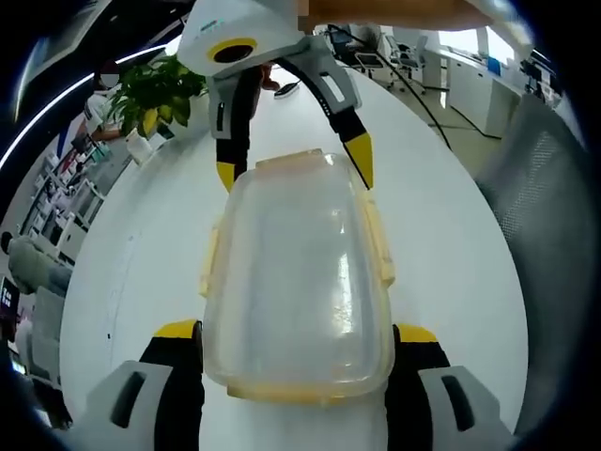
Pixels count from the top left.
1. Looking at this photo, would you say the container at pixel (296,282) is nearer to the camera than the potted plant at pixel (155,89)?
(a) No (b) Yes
(b) Yes
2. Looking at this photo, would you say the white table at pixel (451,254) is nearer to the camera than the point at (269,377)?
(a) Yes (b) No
(b) No
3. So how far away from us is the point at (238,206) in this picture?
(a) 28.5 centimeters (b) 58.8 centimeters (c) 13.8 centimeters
(c) 13.8 centimeters
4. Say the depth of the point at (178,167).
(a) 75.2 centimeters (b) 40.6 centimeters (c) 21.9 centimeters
(b) 40.6 centimeters
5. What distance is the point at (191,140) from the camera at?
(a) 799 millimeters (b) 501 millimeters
(b) 501 millimeters
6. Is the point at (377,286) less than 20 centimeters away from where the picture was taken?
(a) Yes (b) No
(a) Yes
